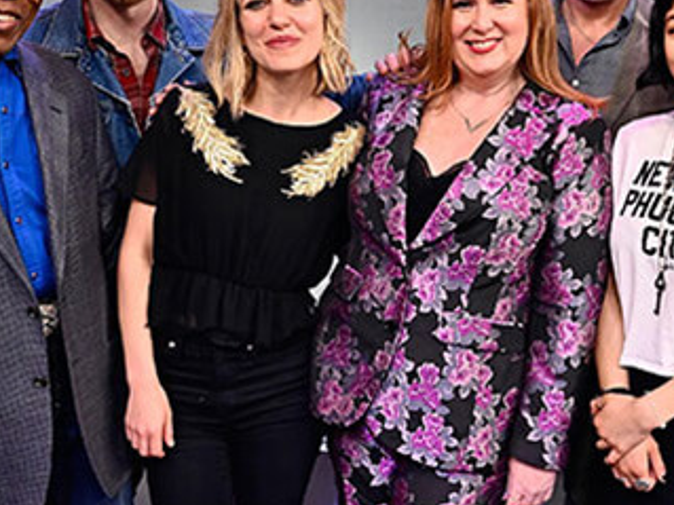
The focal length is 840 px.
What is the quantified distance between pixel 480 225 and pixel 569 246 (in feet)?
0.53

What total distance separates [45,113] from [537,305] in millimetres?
953

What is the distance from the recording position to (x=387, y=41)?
311 cm

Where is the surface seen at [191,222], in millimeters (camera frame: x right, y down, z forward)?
(-269, -56, 1601)

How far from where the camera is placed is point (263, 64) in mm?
1607

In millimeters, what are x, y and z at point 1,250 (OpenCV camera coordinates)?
(-553, -4, 1452)

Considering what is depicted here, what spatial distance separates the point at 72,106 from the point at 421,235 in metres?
0.71

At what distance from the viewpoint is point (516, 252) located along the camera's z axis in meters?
1.45

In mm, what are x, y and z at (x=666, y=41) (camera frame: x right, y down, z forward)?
(567, -364, 1406)

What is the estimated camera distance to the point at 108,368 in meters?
1.70

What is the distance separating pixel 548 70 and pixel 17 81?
96 centimetres

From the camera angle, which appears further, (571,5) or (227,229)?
(571,5)

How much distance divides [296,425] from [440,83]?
2.34 ft

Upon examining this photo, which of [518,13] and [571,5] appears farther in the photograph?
[571,5]

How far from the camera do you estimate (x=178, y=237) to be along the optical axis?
162 cm

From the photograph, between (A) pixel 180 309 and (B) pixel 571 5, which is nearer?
(A) pixel 180 309

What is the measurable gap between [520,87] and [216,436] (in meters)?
0.88

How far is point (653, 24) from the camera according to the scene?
1.46 m

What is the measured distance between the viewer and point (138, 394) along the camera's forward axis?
1625 mm

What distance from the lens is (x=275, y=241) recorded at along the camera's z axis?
1587 mm

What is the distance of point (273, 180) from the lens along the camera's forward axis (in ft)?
5.21
